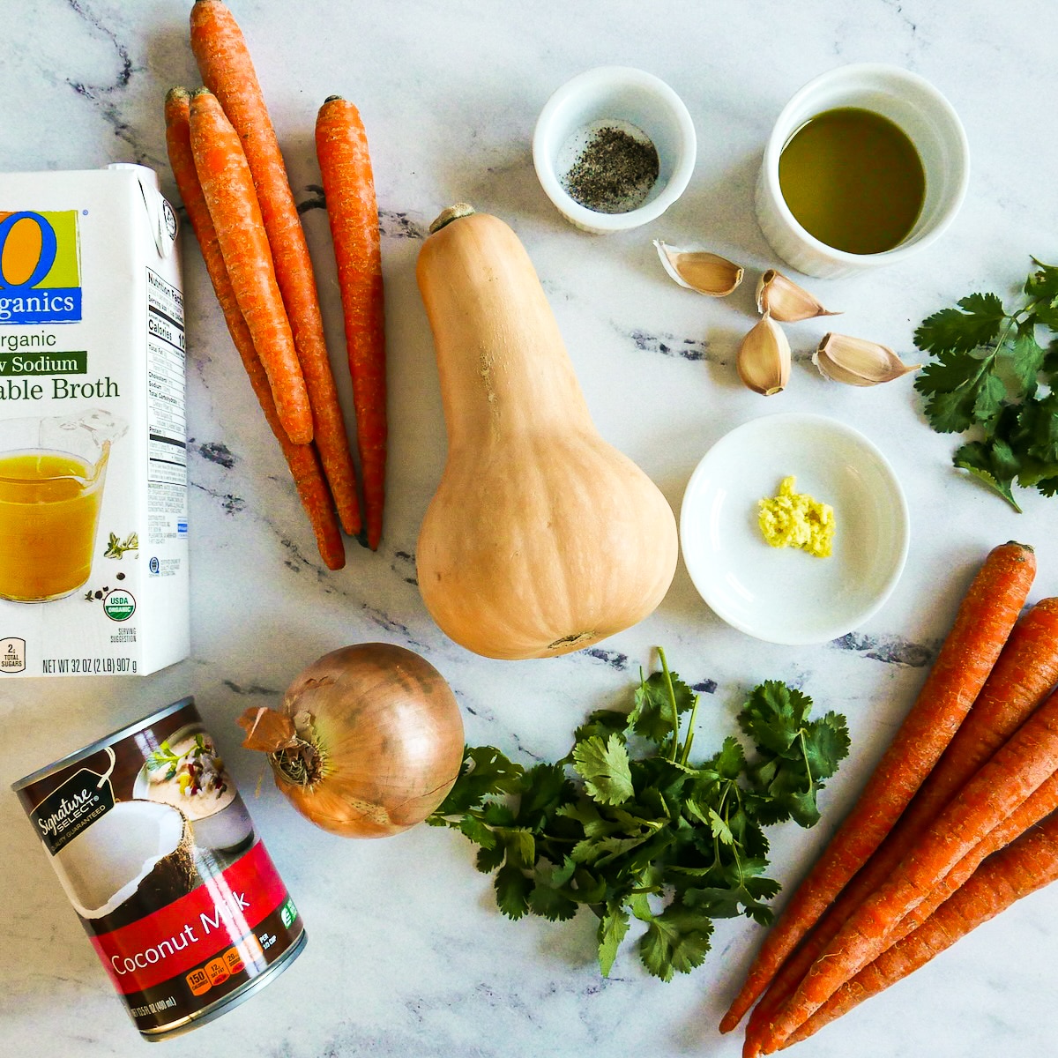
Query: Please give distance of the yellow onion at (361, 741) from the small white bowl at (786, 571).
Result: Roughly 205 mm.
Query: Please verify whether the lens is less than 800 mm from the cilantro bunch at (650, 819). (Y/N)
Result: Y.
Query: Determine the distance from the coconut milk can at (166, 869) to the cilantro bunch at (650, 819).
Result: Roughly 201 mm.
